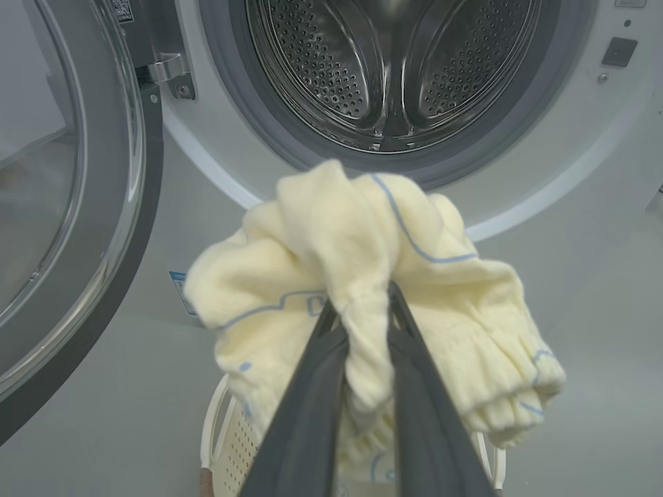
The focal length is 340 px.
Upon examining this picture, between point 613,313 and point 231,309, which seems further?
point 613,313

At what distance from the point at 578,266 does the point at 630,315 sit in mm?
403

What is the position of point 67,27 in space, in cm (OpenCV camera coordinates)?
(-16.5, -13.7, 21.4)

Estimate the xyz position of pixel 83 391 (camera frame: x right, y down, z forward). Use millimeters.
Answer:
(-366, 211, 530)

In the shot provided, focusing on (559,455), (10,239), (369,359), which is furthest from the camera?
(559,455)

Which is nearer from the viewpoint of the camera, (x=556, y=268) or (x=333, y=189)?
(x=333, y=189)

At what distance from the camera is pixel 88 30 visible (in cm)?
22.2

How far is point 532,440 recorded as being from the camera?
463 millimetres

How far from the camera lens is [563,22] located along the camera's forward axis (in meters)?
0.241

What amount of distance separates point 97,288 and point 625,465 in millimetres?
649

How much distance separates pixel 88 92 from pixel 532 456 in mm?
626

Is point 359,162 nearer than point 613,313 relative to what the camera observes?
Yes

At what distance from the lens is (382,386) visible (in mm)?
83

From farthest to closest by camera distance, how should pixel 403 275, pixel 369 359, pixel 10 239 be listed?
1. pixel 10 239
2. pixel 403 275
3. pixel 369 359

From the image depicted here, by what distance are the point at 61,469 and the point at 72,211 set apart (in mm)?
412

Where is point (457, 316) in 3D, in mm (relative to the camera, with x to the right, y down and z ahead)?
(40, 22, 107)

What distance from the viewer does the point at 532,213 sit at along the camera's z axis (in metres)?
0.343

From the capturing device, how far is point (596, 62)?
256 mm

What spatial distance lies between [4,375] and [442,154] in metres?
0.359

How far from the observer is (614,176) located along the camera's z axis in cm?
29.9

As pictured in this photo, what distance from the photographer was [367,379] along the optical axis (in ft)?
0.276

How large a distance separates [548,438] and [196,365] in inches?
21.17

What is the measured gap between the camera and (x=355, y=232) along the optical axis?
9.4 centimetres
